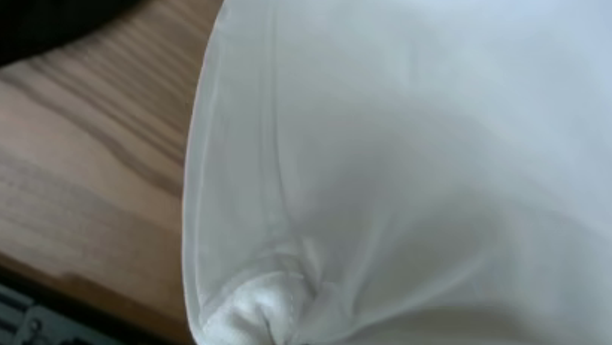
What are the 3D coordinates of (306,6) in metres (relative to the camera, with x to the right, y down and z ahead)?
(0.000, -0.091, 0.272)

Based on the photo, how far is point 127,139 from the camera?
31.7cm

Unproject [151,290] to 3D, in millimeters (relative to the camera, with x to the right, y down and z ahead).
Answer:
(-114, 87, 348)

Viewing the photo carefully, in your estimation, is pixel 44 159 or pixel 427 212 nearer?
pixel 427 212

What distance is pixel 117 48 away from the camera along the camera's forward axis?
30.1 cm

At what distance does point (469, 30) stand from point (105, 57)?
0.719 ft

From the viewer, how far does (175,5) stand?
0.974ft

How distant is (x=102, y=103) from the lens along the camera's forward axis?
1.014 feet

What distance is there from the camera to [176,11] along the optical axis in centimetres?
29.8

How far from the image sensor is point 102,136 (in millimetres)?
315

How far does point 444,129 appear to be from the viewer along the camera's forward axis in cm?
28.0

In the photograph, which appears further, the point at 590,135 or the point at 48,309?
the point at 48,309

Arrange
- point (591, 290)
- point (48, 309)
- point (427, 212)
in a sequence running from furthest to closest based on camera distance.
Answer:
point (48, 309), point (591, 290), point (427, 212)

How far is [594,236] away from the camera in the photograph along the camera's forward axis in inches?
11.74

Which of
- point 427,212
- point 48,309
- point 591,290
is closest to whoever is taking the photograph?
point 427,212

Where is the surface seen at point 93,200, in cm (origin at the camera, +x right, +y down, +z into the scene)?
(-14.7, 2.0, 32.7)

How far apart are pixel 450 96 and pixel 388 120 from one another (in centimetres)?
3.9

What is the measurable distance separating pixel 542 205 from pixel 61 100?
1.000 ft

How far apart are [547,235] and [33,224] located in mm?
336

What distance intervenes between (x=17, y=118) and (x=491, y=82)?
0.30m

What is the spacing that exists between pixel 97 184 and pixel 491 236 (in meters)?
0.25

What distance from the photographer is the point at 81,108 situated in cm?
30.9

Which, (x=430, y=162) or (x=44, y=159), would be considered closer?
(x=430, y=162)
